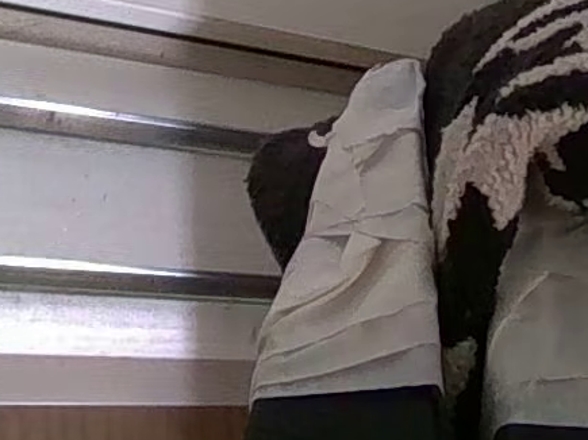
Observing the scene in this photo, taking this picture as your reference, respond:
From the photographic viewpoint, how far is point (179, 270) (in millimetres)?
251

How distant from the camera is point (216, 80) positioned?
258 mm

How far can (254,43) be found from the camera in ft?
0.867

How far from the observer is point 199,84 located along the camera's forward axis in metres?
0.255

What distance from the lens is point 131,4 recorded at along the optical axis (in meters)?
0.245

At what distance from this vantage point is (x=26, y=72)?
0.236 meters
